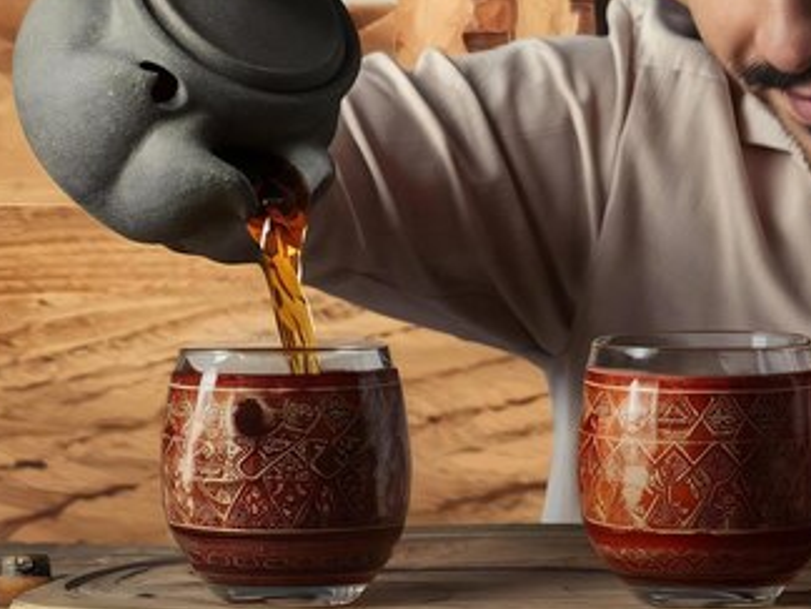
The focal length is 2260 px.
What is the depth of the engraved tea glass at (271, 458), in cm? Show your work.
Opposite edges: (281, 347), (281, 602)
Actual size ≈ 12.8 cm
Apparent size = 602 − 347 = 255 px
Distance from the camera = focal length × actual size ÷ apparent size = 2260 × 12.8 ÷ 255 = 113.4 cm
